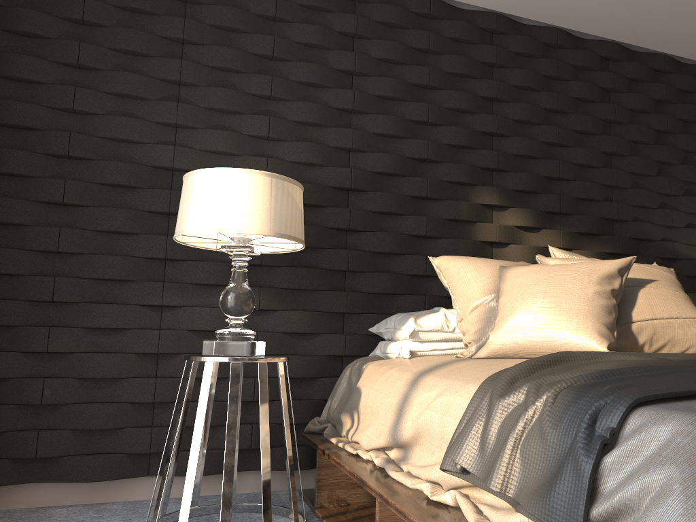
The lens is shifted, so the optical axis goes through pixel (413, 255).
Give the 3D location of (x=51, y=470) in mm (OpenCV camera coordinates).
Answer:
(-1407, 834, 2319)

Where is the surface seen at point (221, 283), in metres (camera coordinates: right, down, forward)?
(-0.84, 0.13, 2.60)

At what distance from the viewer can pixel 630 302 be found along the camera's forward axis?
217 centimetres

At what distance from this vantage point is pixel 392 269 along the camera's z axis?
294 centimetres

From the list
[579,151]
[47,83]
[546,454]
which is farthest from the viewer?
[579,151]

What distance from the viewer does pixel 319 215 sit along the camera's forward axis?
2838 mm

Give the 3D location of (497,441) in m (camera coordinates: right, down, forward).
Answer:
(0.18, 0.41, 1.31)

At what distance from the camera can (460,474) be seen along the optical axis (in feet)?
4.62

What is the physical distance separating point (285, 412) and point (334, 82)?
5.40 ft

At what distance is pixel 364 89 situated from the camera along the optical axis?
9.87ft

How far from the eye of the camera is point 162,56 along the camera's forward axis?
8.74 feet

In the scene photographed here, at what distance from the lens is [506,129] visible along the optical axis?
326 cm

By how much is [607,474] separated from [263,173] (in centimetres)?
149

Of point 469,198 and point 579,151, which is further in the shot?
point 579,151

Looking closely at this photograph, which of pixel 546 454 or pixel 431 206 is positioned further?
pixel 431 206

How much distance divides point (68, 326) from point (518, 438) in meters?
1.99

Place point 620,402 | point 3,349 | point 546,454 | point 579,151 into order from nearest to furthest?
1. point 620,402
2. point 546,454
3. point 3,349
4. point 579,151

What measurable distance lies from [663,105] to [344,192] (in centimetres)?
218

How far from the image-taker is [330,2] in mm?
2973

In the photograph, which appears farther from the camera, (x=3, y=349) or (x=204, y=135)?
(x=204, y=135)

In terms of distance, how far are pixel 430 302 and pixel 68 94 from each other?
5.99ft

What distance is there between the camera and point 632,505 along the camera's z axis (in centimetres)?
93

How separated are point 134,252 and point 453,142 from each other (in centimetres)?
162
